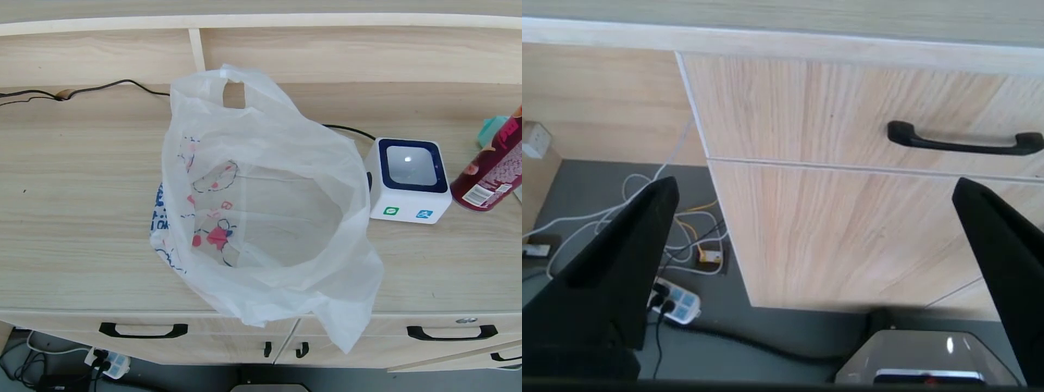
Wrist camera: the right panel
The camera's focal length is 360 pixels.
Operator: Could you figure out which of pixel (744, 239) and pixel (878, 112) is farther away?
Robot: pixel (744, 239)
Operator: Could you figure out which of pixel (786, 257) and the drawers at (880, 109) is farther away?
Robot: pixel (786, 257)
Operator: Could you figure out which of pixel (574, 135) and pixel (879, 294) is farther away?
Robot: pixel (574, 135)
Operator: Could you figure out which of pixel (1000, 33) and pixel (805, 197) is farther away?
Robot: pixel (805, 197)
